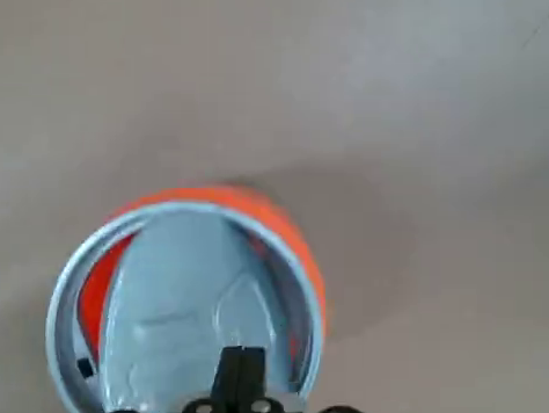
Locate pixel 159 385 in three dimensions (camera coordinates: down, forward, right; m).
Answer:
(0.101, 0.251, -0.065)

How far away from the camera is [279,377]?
26.5 cm

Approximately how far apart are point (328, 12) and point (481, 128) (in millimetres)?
195

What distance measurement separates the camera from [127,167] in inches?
18.07

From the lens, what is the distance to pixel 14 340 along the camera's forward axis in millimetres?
468

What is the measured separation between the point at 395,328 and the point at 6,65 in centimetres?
48.4

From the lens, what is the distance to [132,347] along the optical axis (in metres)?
0.253

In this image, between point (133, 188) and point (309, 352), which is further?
point (133, 188)

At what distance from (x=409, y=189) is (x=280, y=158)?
13.6cm

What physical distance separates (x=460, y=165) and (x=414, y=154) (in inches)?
1.94

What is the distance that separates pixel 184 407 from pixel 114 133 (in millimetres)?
396

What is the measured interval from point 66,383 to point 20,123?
30.7cm

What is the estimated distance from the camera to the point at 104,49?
0.451 meters

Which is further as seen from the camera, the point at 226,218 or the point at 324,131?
the point at 324,131

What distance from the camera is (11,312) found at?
1.531 ft

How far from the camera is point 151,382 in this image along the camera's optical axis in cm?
25.1

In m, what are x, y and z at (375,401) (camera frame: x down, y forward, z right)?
(0.209, 0.476, 0.108)

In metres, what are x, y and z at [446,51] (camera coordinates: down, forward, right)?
(-0.157, 0.454, 0.174)

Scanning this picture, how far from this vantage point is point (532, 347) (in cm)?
47.4

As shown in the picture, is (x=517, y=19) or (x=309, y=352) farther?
(x=517, y=19)

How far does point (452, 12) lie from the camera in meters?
0.452
